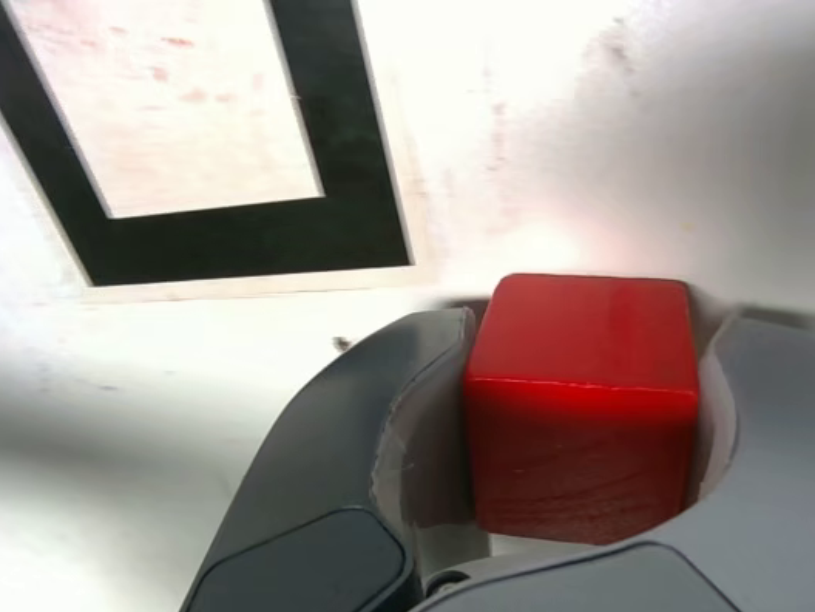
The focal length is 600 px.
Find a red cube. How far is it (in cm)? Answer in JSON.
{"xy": [584, 402], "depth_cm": 10.5}
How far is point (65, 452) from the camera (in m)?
0.218
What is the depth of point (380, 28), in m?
0.117
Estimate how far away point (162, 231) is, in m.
0.154
